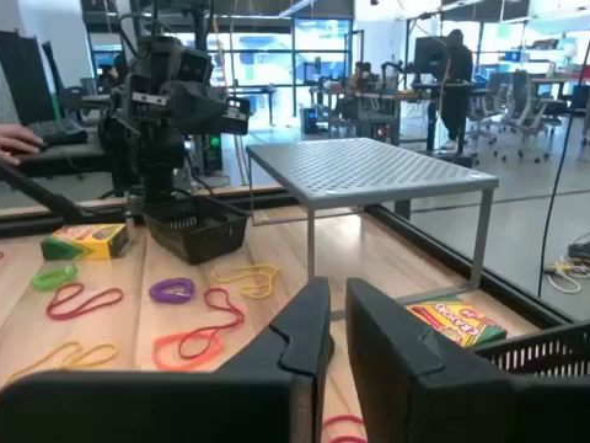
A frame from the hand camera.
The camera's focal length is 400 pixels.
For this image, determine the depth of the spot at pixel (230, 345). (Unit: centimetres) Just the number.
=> 38.5
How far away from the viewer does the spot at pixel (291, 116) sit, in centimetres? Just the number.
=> 478.4
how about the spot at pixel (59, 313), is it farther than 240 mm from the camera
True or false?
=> True
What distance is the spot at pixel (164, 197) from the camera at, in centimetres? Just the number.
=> 71.3
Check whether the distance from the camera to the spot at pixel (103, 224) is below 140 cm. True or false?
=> True
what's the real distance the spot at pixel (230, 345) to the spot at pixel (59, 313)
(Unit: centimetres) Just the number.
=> 20.8
